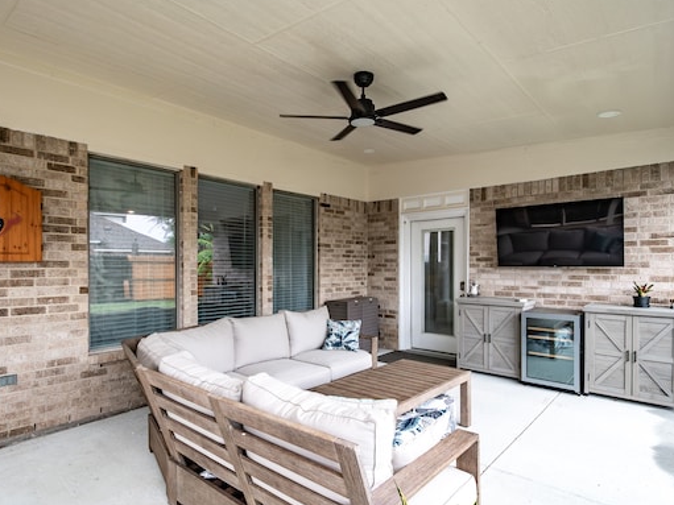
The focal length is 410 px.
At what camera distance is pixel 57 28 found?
9.01 feet

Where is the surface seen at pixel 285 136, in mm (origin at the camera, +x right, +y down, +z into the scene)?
(-662, -1473, 5224)

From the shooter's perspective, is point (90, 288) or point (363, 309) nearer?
point (90, 288)

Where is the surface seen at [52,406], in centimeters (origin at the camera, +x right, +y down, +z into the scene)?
(-238, 129, 330)

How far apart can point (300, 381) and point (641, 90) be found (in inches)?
152

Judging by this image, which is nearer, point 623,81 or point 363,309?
point 623,81

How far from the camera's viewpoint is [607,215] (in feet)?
15.9

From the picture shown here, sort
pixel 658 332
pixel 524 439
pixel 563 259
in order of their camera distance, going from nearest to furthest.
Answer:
pixel 524 439
pixel 658 332
pixel 563 259

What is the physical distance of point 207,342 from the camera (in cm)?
338

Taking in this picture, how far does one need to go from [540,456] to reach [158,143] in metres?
4.32

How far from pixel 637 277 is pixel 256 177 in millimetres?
4562

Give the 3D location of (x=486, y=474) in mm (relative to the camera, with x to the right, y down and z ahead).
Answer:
(1001, 1495, 2773)

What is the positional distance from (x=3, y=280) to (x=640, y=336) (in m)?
5.82

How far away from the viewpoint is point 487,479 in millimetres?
2708

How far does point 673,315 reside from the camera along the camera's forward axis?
4098 mm

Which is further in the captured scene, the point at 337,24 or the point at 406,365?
the point at 406,365

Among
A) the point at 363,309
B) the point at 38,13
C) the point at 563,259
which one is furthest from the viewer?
the point at 363,309

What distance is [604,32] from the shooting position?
110 inches

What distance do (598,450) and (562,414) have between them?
0.76 metres

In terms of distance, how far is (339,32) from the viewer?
2.79 m

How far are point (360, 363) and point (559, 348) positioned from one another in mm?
2343

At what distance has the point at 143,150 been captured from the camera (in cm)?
397

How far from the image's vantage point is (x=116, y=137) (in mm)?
3785
